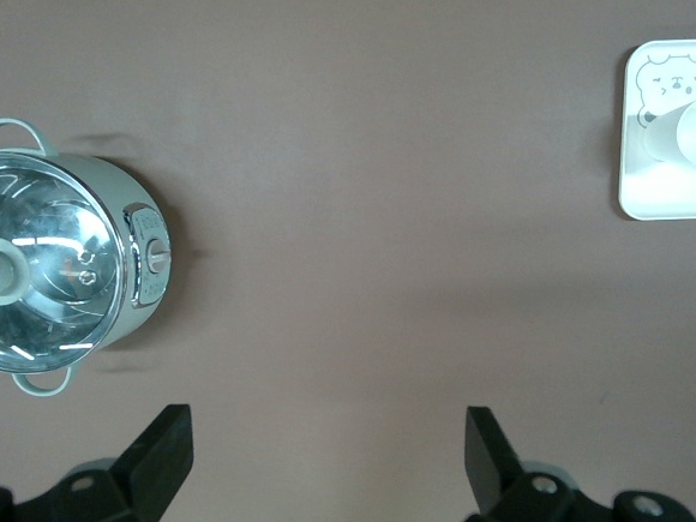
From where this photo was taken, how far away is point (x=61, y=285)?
572mm.
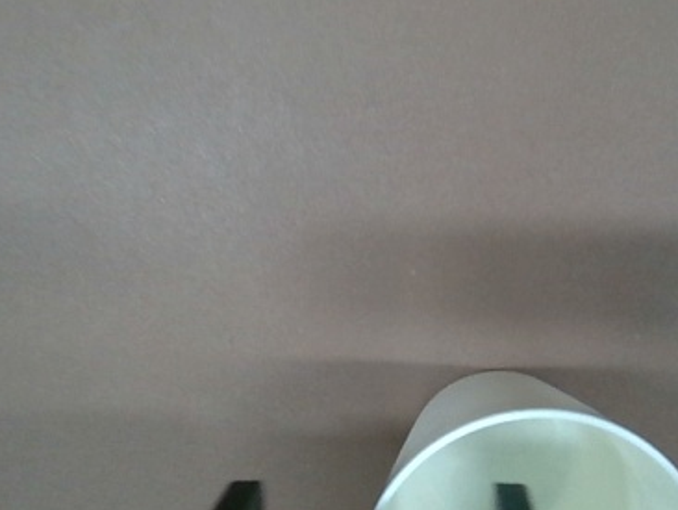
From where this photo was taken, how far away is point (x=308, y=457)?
236mm.
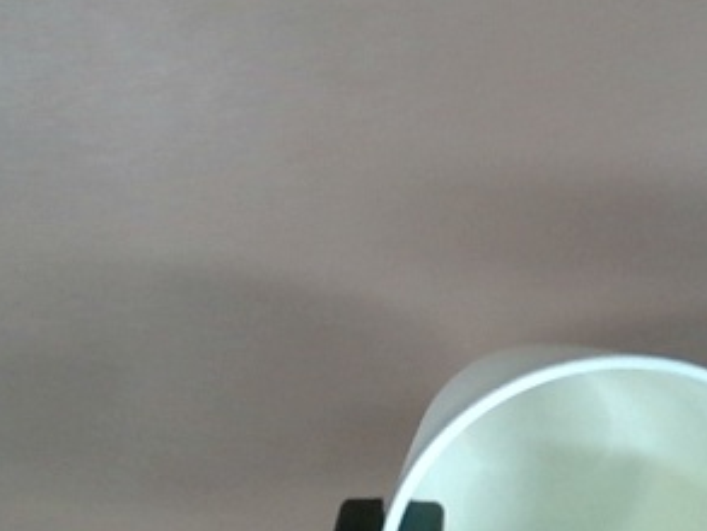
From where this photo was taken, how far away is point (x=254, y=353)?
300mm.
